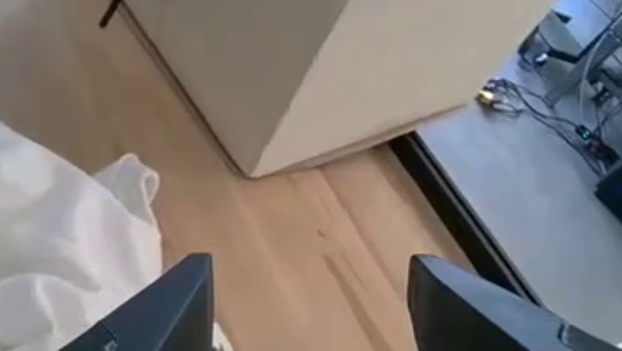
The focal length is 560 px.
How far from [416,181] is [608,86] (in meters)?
2.999

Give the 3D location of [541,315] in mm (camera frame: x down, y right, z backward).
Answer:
(20, 32, -81)

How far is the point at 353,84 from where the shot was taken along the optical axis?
37.0 cm

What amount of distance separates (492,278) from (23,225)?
355mm

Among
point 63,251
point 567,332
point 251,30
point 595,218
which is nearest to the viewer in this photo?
point 567,332

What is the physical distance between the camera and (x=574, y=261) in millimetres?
2227

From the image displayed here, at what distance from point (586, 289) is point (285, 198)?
2.061 meters

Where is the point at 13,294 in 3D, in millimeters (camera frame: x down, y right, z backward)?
(48, -121, -220)

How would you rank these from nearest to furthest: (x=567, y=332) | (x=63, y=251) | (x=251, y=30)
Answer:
1. (x=567, y=332)
2. (x=63, y=251)
3. (x=251, y=30)

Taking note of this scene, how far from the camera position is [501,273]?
1.496ft

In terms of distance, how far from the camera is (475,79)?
1.637ft

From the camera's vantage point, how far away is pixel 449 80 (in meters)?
0.466

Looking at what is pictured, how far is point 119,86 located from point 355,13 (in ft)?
0.627

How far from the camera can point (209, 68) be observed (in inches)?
15.39

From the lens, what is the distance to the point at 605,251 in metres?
2.398

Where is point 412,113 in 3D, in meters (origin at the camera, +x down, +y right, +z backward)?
(-0.051, 0.084, -0.477)

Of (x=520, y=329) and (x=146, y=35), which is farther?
(x=146, y=35)

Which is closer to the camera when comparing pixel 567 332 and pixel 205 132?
pixel 567 332

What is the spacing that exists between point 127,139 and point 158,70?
8.2 cm

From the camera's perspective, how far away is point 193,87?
41.3 cm

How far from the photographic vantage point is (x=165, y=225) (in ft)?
1.126

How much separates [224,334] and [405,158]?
0.838ft

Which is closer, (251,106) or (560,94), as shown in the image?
(251,106)
